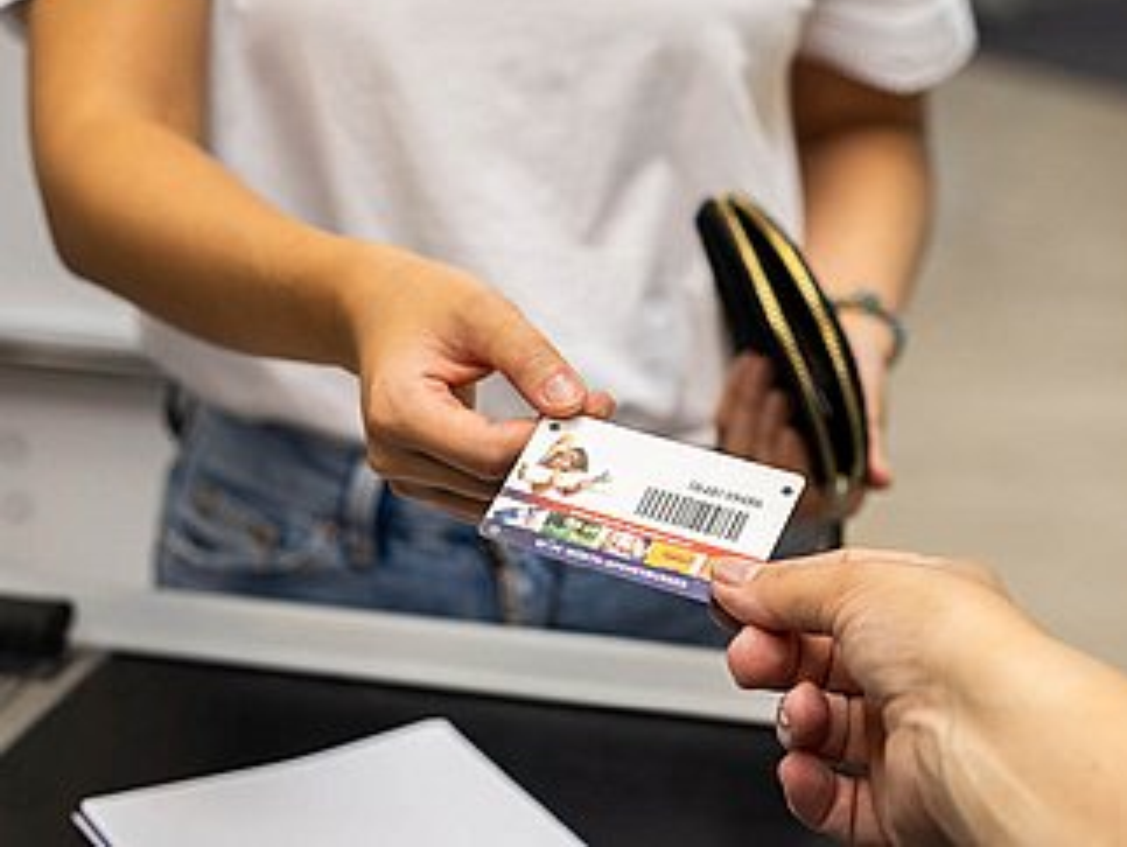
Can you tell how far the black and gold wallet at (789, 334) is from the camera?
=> approx. 1.49 m
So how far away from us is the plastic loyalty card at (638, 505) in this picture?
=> approx. 1.34 m
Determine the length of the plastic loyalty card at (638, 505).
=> approx. 0.09 m
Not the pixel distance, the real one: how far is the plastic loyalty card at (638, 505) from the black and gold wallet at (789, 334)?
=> approx. 0.17 m
